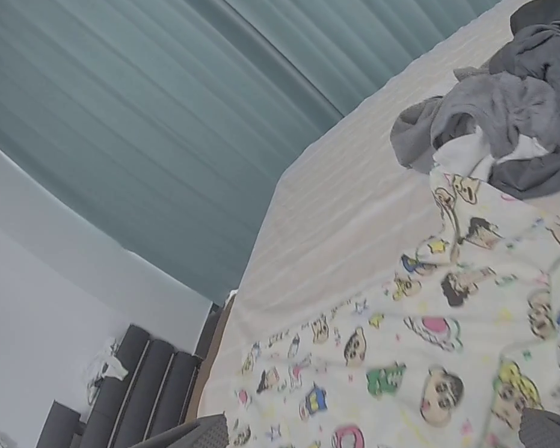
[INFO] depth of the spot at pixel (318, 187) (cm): 87.9
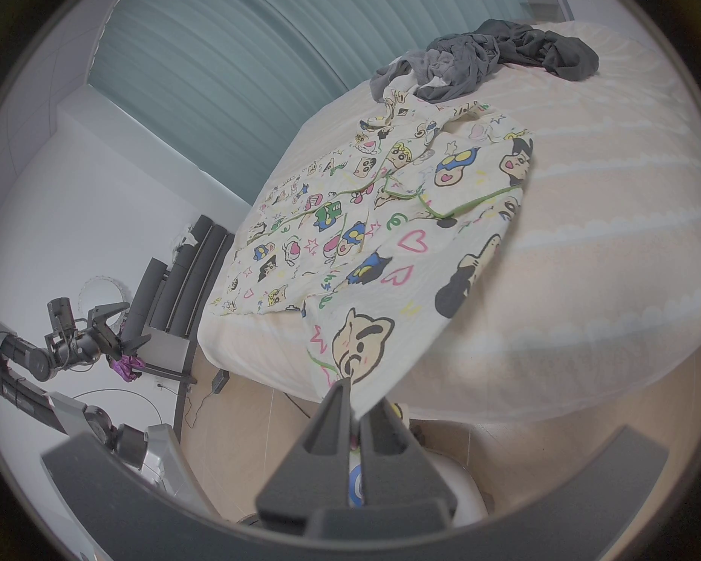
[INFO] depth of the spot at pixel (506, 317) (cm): 11.2
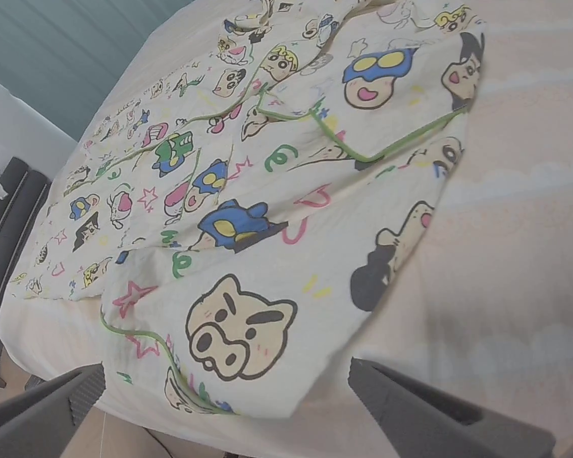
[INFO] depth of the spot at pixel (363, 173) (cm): 13.7
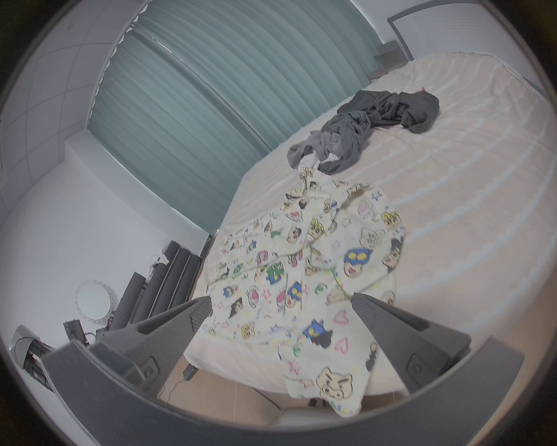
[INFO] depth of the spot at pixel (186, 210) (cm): 207.5
